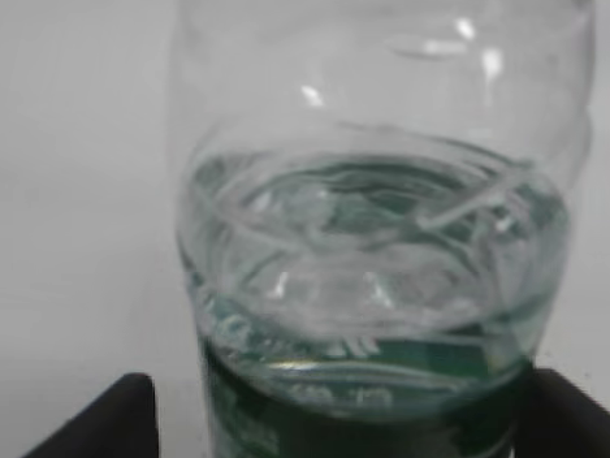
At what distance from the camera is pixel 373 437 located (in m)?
0.09

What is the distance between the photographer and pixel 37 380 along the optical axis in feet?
0.59

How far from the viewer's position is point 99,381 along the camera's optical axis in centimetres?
18.1

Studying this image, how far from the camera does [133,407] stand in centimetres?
10.6

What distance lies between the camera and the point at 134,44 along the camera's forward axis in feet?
1.31

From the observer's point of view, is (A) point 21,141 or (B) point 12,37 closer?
(A) point 21,141

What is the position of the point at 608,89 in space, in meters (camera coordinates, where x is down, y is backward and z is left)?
(-0.073, -0.335, -0.159)

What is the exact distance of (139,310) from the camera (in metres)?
0.20

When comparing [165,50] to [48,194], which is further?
[165,50]

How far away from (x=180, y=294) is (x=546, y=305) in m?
0.12

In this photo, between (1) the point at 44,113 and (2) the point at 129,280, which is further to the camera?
(1) the point at 44,113

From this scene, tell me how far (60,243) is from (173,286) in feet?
0.17

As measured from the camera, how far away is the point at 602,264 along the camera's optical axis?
217mm

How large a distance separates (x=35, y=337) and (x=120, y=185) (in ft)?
0.29

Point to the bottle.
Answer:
(373, 331)

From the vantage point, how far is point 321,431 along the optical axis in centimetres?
8.6

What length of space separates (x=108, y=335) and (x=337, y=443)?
0.415 feet

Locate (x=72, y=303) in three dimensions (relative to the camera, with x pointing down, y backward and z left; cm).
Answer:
(2.4, -20.8, 7.4)
